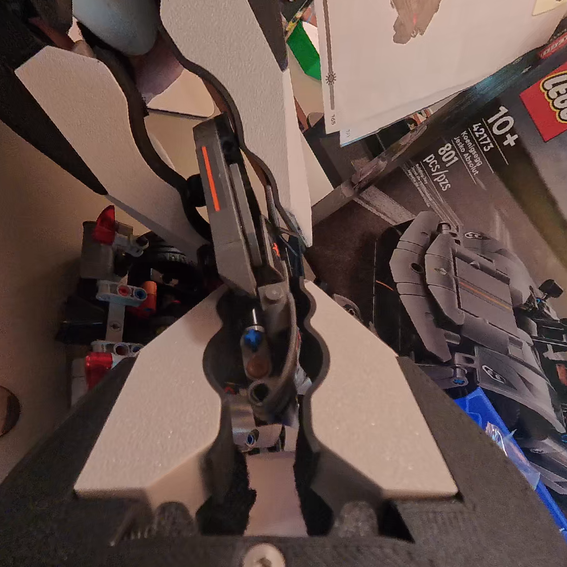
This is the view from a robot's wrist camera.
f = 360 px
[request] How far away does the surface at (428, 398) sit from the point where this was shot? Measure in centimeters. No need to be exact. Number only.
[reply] 8
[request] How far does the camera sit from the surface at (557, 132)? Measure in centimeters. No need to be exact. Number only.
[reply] 28
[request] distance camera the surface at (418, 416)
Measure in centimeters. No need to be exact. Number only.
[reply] 8
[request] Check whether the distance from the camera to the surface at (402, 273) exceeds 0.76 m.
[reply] No
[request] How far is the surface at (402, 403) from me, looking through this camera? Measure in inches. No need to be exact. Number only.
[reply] 3
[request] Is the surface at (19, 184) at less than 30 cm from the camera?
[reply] Yes
